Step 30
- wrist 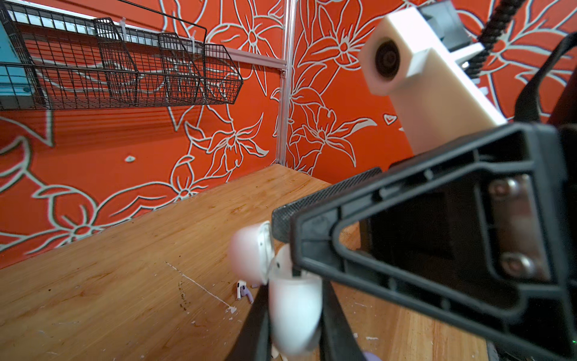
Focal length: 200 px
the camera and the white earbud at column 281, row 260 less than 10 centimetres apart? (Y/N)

Y

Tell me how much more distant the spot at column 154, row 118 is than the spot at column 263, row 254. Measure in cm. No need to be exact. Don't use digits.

Forty-four centimetres

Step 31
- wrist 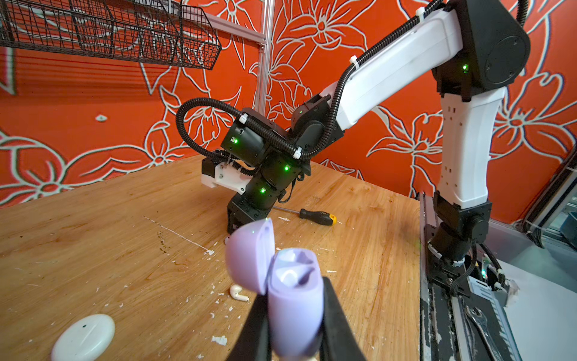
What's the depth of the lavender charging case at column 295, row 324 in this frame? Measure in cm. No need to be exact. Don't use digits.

Six centimetres

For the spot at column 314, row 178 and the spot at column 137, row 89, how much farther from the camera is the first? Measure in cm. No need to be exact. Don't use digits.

Seventeen centimetres

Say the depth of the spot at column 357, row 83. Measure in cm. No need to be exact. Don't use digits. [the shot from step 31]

Twenty-seven centimetres

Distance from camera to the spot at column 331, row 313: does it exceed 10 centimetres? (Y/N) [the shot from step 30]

N

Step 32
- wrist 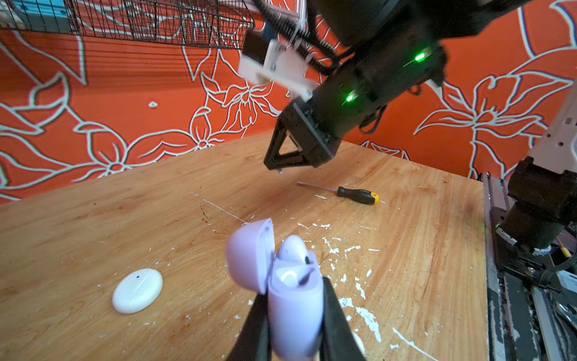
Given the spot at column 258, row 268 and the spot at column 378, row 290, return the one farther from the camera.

The spot at column 378, row 290

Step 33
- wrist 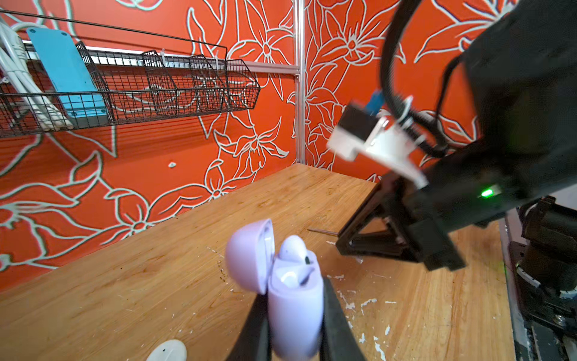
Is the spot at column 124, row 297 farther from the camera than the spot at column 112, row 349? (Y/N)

Y

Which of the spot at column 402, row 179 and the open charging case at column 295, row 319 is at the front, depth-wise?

The open charging case at column 295, row 319

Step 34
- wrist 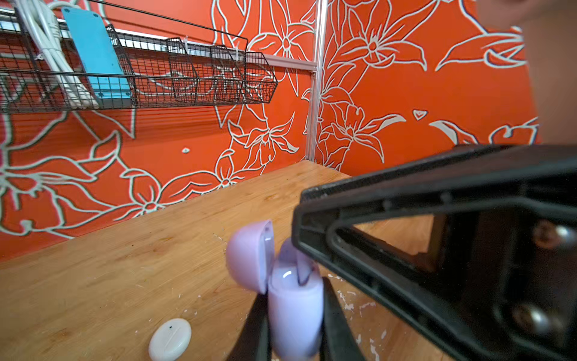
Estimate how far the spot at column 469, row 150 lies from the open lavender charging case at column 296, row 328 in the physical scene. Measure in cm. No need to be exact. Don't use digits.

Nine centimetres

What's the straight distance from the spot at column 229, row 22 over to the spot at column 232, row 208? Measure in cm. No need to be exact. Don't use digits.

Fifty-one centimetres

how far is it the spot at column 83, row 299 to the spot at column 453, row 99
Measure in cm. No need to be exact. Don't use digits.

Ninety-seven centimetres

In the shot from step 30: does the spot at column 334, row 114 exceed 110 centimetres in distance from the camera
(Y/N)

N

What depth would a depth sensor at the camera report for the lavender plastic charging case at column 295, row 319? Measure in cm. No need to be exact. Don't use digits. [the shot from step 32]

Seven centimetres

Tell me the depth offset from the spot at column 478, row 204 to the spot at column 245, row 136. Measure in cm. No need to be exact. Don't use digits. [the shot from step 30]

Seventy-two centimetres

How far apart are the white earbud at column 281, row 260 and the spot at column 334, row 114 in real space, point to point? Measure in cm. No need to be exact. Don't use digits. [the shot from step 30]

Seventy-seven centimetres

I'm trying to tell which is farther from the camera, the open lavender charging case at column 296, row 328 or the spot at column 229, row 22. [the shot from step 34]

The spot at column 229, row 22

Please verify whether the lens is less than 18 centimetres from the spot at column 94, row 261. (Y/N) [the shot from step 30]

N

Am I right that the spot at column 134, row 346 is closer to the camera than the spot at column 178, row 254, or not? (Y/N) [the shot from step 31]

Y

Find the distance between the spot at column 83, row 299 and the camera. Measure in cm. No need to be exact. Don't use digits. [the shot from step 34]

Thirty-three centimetres

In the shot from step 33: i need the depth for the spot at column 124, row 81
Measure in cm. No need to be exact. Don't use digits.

Forty-seven centimetres

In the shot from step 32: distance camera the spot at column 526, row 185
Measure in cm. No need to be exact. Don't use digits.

Thirty-two centimetres

